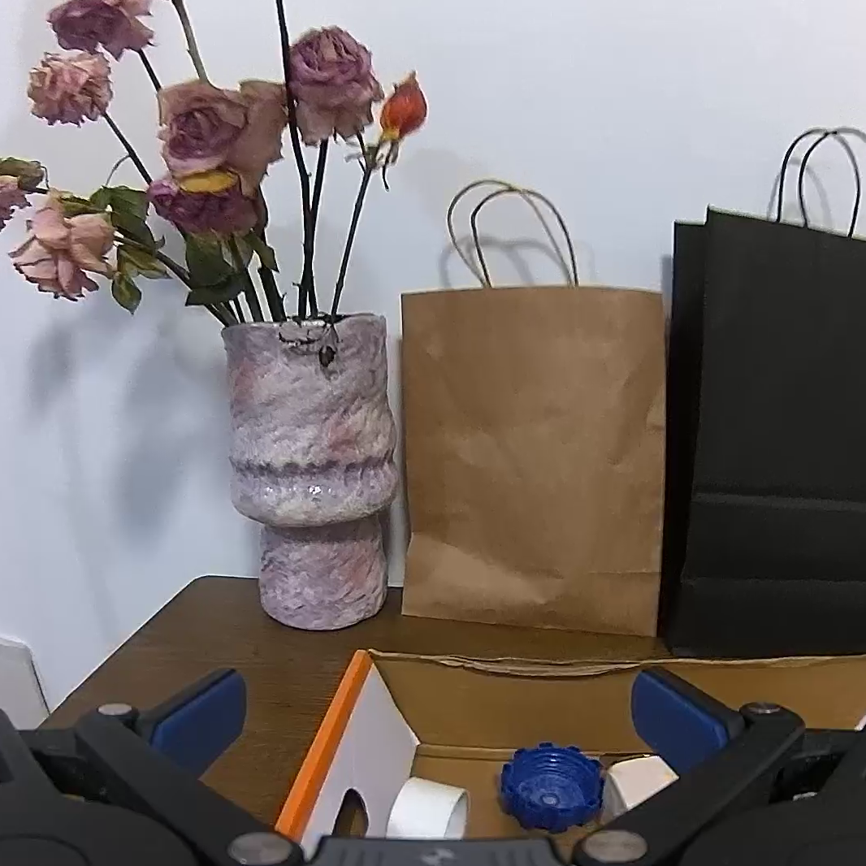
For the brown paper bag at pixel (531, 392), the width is 203 millimeters.
